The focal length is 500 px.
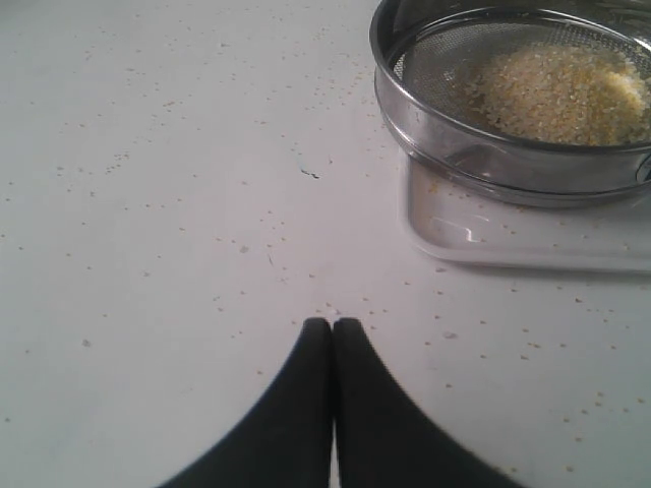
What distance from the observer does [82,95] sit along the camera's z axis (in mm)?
398

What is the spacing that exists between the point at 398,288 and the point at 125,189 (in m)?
0.187

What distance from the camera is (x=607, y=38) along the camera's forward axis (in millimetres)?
361

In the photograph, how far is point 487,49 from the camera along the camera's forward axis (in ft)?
1.204

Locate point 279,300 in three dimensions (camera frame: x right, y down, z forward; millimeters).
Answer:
(-23, 41, 262)

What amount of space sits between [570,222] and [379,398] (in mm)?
233

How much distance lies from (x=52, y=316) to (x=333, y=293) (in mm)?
149

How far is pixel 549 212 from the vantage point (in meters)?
0.279

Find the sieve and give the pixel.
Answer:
(478,153)

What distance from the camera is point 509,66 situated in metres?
0.331

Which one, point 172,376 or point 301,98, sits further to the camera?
point 301,98

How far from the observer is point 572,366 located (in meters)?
0.227

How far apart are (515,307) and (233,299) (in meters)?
0.143

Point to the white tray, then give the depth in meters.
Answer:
(488, 239), 0.275 meters

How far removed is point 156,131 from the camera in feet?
1.185

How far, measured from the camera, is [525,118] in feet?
0.986

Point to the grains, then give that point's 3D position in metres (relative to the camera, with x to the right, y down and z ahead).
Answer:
(554, 97), at (0.138, -0.074, 0.302)

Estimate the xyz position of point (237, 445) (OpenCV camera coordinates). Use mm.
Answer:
(-12, 30, 68)

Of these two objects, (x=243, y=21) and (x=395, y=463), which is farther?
(x=243, y=21)

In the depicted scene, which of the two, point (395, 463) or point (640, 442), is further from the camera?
point (640, 442)
